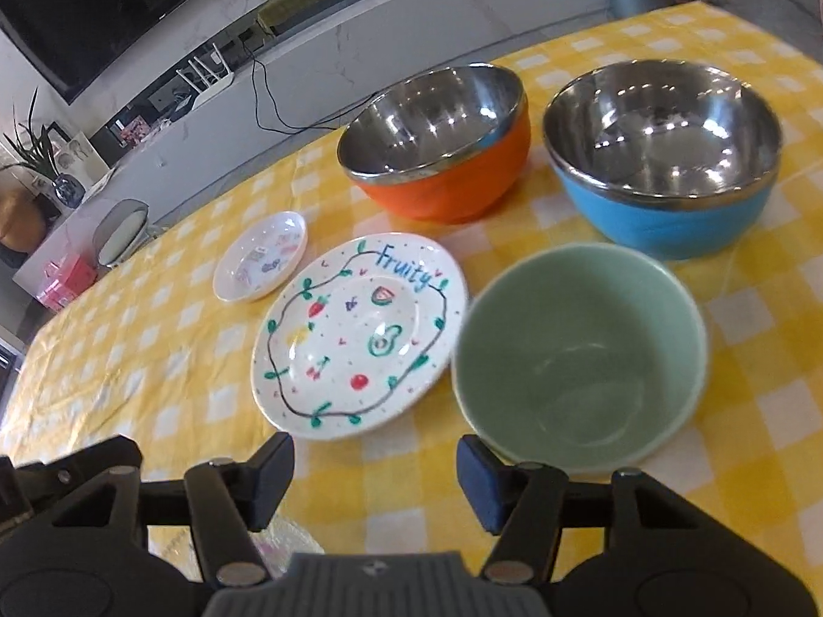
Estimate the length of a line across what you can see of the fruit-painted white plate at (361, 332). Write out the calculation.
Actual span ≈ 13.8 cm
Edges: (263, 413), (453, 259)
Span in pixels = √((453 − 263)² + (413 − 259)²) = 245 px
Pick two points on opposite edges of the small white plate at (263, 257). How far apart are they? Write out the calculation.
Actual span ≈ 9.4 cm
Edges: (221, 299), (303, 217)
Span in pixels = √((303 − 221)² + (299 − 217)²) = 116 px
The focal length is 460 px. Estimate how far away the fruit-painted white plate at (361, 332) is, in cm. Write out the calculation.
Depth = focal length × actual span / span in pixels = 460 × 13.8 / 245 = 25.9 cm
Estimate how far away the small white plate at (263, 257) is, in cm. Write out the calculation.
Depth = focal length × actual span / span in pixels = 460 × 9.4 / 116 = 37.3 cm
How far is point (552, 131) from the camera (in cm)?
19.5
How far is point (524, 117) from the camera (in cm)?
22.3
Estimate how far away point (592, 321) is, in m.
0.180
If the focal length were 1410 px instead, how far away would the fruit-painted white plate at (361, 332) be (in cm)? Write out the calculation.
Depth = focal length × actual span / span in pixels = 1410 × 13.8 / 245 = 79.4 cm
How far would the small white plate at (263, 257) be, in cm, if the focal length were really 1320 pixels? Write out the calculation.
Depth = focal length × actual span / span in pixels = 1320 × 9.4 / 116 = 107.0 cm
